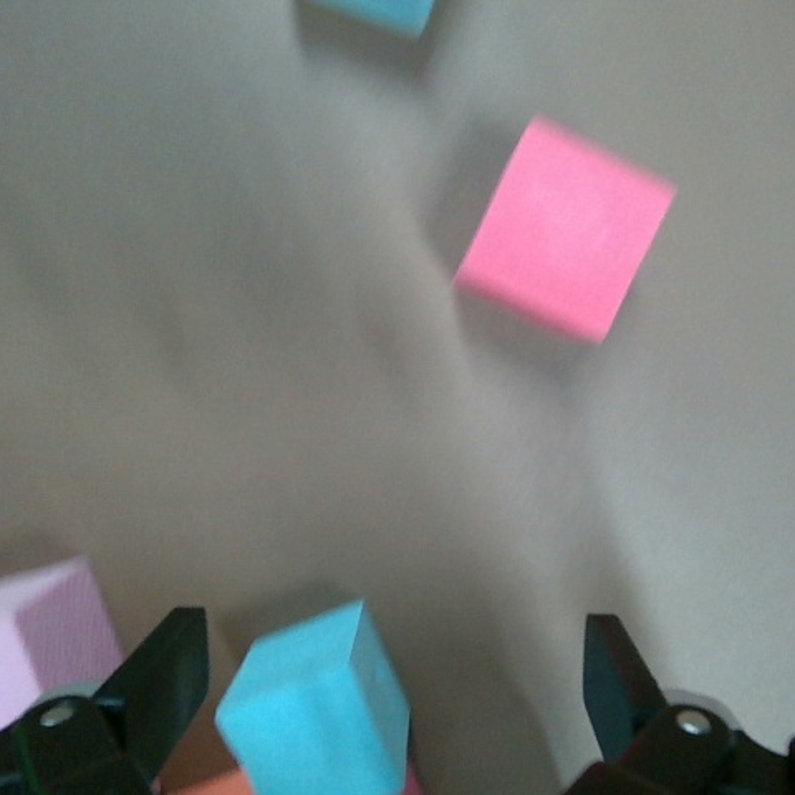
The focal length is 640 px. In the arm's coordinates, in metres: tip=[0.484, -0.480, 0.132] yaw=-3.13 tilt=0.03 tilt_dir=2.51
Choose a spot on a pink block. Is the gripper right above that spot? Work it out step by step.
Pink block: at (573, 216)
Spot straight below the gripper: (408, 504)
Offset right in the picture ≈ 0.063 m
Offset up in the picture ≈ 0.121 m
Picture right, in the arm's axes = (cos(yaw), sin(yaw)) = (cos(-3.13), sin(-3.13)) = (-1.000, -0.012)
Picture up, in the arm's axes = (-sin(yaw), cos(yaw)) = (0.012, -1.000)
Move = offset right * picture right + offset up * picture up = 0.063 * (-1.000, -0.012) + 0.121 * (0.012, -1.000) = (-0.062, -0.122) m
Target = tip + move = (0.484, -0.480) + (-0.062, -0.122) = (0.422, -0.602) m
Length of the move = sqrt((-0.062)^2 + (-0.122)^2) = 0.137 m
Lined up (within 0.02 m)? 0.137 >= 0.02, so no
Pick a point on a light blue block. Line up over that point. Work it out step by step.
Light blue block: at (312, 716)
Spot straight below the gripper: (408, 504)
Offset right in the picture ≈ -0.039 m
Offset up in the picture ≈ -0.070 m
Picture right, in the arm's axes = (cos(yaw), sin(yaw)) = (cos(-3.13), sin(-3.13)) = (-1.000, -0.012)
Picture up, in the arm's axes = (-sin(yaw), cos(yaw)) = (0.012, -1.000)
Move = offset right * picture right + offset up * picture up = -0.039 * (-1.000, -0.012) + (-0.070) * (0.012, -1.000) = (0.038, 0.070) m
Target = tip + move = (0.484, -0.480) + (0.038, 0.070) = (0.522, -0.410) m
Length of the move = sqrt(0.038^2 + 0.070^2) = 0.080 m
Already lined up (within 0.02 m)? 0.080 >= 0.02, so no
